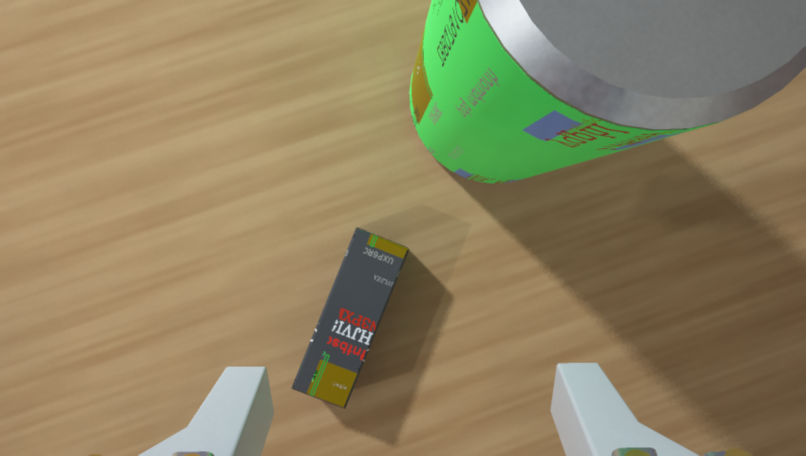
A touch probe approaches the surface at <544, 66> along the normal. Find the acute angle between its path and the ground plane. 45 deg
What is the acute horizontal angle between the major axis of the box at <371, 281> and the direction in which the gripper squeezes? 67 deg
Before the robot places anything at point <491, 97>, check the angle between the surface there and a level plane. 90 deg
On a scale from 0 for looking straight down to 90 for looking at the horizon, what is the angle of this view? 3 deg
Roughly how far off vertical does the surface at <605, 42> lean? 90 deg
